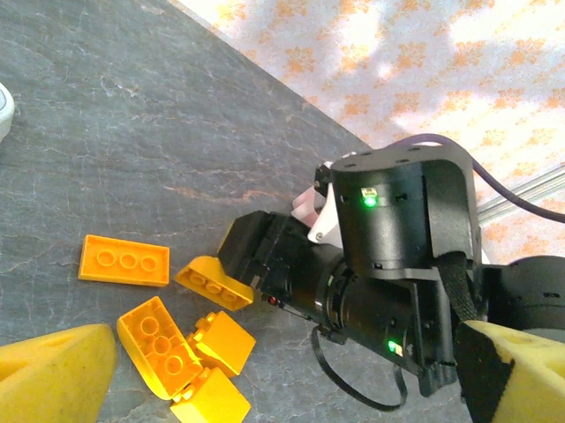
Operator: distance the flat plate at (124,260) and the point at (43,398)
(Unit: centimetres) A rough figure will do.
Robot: 21 centimetres
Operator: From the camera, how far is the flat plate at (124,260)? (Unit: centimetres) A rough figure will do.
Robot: 26 centimetres
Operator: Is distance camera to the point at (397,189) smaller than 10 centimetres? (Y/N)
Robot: N
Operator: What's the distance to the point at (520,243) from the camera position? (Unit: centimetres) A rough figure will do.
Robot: 81 centimetres
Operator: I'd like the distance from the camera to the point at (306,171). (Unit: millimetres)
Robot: 505 millimetres
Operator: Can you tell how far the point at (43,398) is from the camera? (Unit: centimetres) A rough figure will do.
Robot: 7 centimetres
